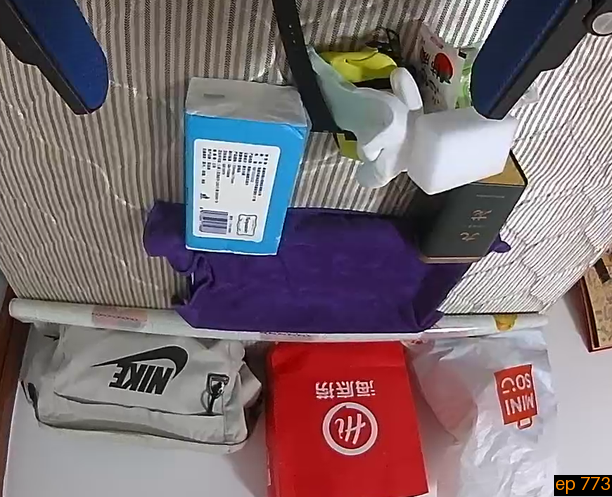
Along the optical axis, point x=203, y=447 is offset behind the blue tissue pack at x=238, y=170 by 26 cm.
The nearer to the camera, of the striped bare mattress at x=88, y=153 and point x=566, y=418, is the striped bare mattress at x=88, y=153.
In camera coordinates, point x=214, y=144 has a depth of 31 cm.
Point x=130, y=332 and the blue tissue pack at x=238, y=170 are 38 cm apart.
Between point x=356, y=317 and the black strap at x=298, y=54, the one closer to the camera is the black strap at x=298, y=54.
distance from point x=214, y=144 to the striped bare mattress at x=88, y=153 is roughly 16 cm
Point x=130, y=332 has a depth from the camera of 59 cm.
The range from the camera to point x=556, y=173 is 44 cm.
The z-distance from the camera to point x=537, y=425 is 60 cm.
